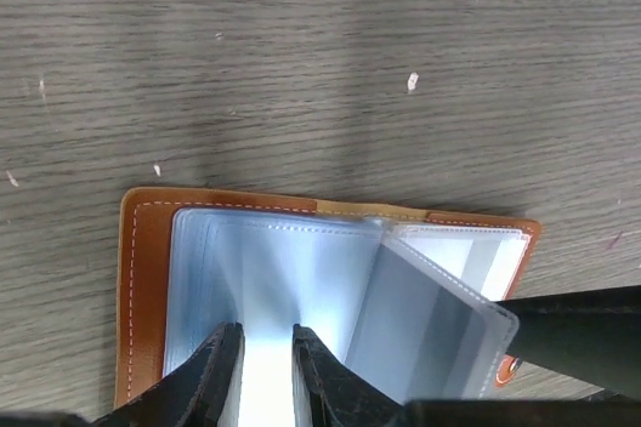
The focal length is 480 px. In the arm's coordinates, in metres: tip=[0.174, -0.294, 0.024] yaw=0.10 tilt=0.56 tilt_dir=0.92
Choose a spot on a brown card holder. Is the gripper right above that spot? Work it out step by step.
Brown card holder: pixel (149, 209)
Where the gripper would land: (257, 329)
Gap right in the picture ~ -0.028 m
Gap up in the picture ~ 0.043 m
Picture right, in the arm's axes = (cos(yaw), sin(yaw)) = (cos(0.10), sin(0.10)) = (0.995, 0.100)
Picture up, in the arm's axes = (-sin(yaw), cos(yaw)) = (-0.100, 0.995)
Move = gap right * picture right + gap up * picture up = -0.028 * (0.995, 0.100) + 0.043 * (-0.100, 0.995) = (-0.032, 0.040) m
Target = tip + move = (0.174, -0.294) + (-0.032, 0.040) = (0.142, -0.254) m
Length of the move = sqrt((-0.032)**2 + 0.040**2) = 0.051 m
Lined up (within 0.02 m)? 0.051 >= 0.02, so no
